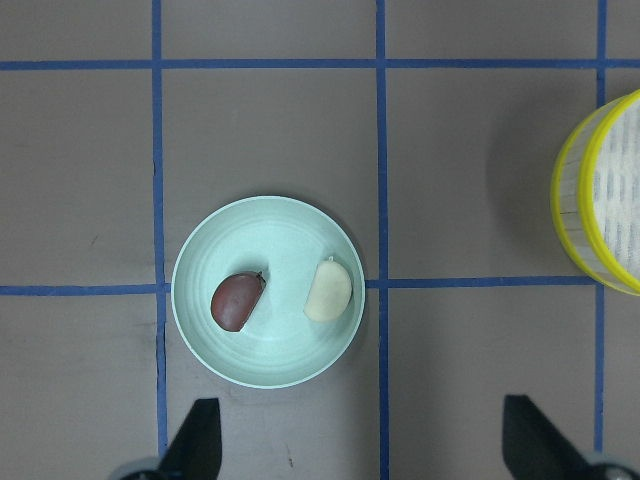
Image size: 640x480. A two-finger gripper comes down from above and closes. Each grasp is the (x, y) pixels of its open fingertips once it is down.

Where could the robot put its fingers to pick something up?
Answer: [[212, 280], [265, 309]]

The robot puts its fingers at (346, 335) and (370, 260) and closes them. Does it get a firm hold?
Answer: No

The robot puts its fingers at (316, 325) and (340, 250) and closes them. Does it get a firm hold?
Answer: Yes

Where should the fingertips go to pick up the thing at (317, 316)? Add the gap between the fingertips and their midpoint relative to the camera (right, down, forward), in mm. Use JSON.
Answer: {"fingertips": [[302, 279], [357, 297]], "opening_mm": 62, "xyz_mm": [6, 53, 496]}

